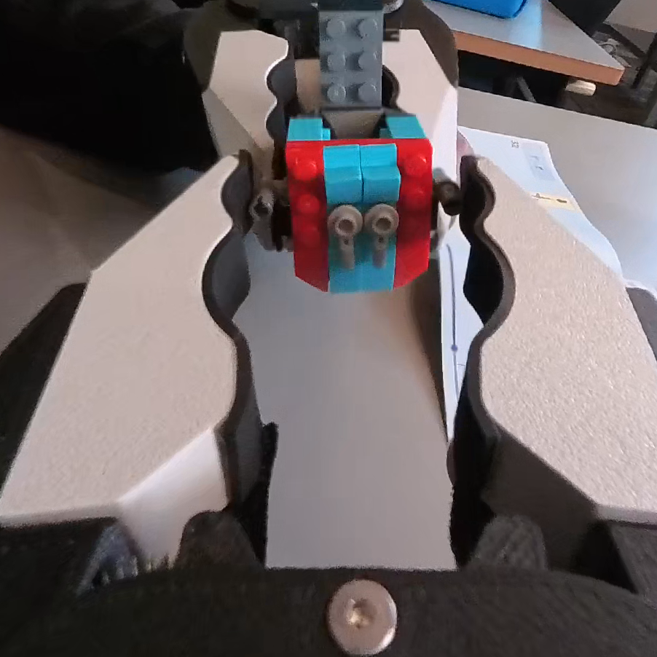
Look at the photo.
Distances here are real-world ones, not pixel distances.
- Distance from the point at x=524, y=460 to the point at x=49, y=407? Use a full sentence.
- From the point at x=49, y=407 to the point at x=524, y=460 it is 5.8 cm.
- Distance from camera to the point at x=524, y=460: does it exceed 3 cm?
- yes
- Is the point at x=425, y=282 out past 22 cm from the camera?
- yes
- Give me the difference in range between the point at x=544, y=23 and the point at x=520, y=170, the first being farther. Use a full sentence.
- In this image, the point at x=544, y=23 is behind the point at x=520, y=170 by roughly 68.7 cm.
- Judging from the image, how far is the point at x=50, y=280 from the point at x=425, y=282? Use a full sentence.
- The point at x=50, y=280 and the point at x=425, y=282 sit about 18.5 cm from each other.
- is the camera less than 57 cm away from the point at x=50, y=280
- yes
